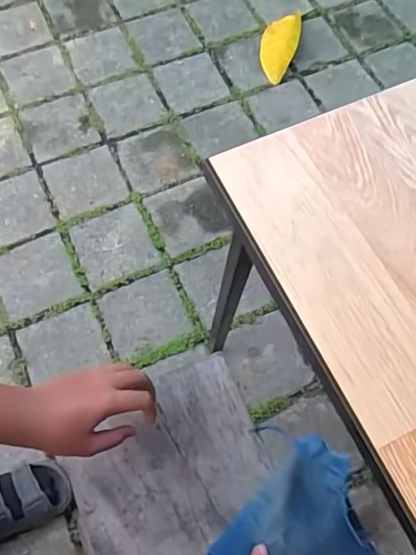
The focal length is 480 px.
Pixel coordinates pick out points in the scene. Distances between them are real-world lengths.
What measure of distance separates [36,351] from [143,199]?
49.2 cm

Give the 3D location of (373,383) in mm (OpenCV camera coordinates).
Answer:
(138, 88, 403)

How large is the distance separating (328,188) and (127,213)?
909 millimetres

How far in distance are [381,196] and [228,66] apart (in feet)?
4.04

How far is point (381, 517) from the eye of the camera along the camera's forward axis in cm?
103.7

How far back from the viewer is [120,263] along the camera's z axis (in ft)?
4.12

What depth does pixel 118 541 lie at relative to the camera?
573mm

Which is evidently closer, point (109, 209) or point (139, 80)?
point (109, 209)

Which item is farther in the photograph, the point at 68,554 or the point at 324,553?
the point at 68,554

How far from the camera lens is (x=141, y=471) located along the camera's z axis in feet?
1.98

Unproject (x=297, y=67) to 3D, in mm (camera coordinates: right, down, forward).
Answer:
(286, -675, 1533)

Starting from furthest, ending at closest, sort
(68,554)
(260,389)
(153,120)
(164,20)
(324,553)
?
(164,20) > (153,120) > (260,389) > (68,554) > (324,553)

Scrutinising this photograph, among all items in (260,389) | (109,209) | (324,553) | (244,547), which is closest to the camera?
(244,547)

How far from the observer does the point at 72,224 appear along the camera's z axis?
4.229 feet

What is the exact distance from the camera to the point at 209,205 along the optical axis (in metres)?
1.33

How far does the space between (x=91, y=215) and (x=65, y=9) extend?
87.6cm

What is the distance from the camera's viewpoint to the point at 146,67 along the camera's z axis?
1.53m

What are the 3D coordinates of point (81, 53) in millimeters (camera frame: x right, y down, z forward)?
(-422, -745, 1565)

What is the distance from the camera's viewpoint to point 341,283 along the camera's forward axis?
43.4cm

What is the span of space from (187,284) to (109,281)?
203 millimetres

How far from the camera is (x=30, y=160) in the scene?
1375mm

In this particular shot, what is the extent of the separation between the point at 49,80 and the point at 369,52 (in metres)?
1.06

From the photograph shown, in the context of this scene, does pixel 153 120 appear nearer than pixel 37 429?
No
